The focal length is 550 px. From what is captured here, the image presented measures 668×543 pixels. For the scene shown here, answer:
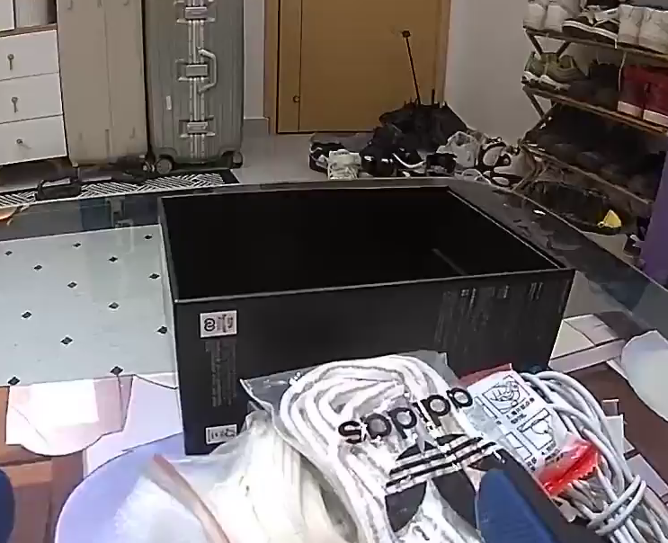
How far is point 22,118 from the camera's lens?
1651 mm

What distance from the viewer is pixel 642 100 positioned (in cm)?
138.3

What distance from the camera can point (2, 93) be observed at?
1.583 meters

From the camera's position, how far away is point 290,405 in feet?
0.523

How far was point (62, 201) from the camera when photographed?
0.467m

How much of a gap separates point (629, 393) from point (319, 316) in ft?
0.654

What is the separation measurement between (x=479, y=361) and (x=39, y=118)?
188.7 cm

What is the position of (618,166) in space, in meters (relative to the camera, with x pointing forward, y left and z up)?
(1.541, -0.894, 0.331)

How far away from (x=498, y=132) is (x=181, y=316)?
2.405 m

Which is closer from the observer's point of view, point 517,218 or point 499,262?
point 499,262

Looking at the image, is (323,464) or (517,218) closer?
(323,464)

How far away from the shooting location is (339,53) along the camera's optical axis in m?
2.424

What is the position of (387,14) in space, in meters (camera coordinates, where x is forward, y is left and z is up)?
(2.411, -0.283, 1.208)

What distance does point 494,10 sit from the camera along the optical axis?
87.69 inches

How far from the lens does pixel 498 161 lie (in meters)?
2.083

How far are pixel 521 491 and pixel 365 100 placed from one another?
2629mm

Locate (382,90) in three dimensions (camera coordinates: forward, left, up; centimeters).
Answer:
(257.4, -25.2, 87.3)

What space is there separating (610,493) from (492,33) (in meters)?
2.476

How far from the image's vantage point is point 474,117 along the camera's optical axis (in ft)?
8.212

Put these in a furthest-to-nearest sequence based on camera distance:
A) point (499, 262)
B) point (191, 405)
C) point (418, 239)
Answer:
1. point (418, 239)
2. point (499, 262)
3. point (191, 405)

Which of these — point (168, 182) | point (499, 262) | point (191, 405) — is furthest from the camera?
point (168, 182)

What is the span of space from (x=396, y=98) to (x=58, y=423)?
260.8 cm

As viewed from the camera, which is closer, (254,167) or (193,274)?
(193,274)
